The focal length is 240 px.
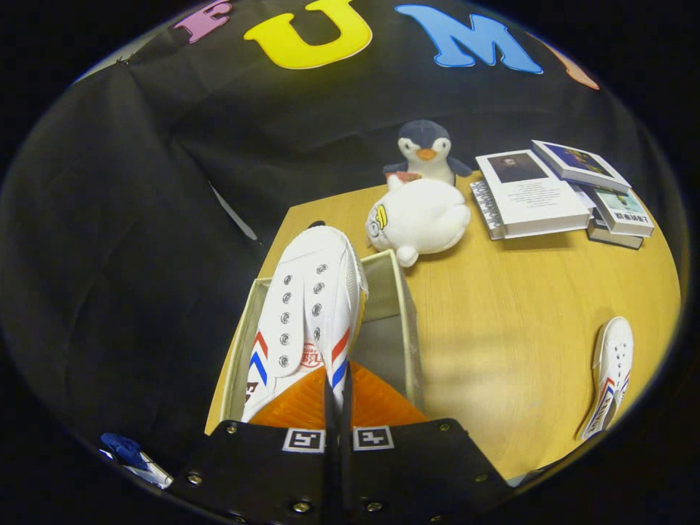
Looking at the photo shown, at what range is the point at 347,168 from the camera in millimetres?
710

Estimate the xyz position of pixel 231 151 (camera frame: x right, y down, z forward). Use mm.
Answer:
(-407, -454, 680)

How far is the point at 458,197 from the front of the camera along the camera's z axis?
0.381 m

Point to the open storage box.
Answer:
(407, 321)

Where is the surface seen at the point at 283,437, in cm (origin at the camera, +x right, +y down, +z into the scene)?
(-2.2, 7.0, 5.9)

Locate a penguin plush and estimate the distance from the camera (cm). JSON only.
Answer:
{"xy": [426, 152], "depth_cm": 39.5}

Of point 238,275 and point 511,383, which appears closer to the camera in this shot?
point 511,383

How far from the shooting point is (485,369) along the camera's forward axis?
268 millimetres

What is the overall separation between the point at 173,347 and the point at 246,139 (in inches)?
33.19

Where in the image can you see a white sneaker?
(305, 306)

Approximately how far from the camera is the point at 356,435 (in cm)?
6.3

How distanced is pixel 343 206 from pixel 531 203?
1.605 feet

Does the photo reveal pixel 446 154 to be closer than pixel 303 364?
No

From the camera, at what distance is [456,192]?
38.5cm

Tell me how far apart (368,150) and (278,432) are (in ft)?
2.447

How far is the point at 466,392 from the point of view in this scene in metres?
0.257

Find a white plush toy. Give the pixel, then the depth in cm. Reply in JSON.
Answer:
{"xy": [422, 217], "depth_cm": 37.7}

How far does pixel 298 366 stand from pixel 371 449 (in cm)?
8.5

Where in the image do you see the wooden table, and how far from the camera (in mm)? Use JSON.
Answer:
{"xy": [520, 328], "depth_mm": 279}

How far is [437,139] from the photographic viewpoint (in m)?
0.374

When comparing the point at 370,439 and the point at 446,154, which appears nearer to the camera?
the point at 370,439

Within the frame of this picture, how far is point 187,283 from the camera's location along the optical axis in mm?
699
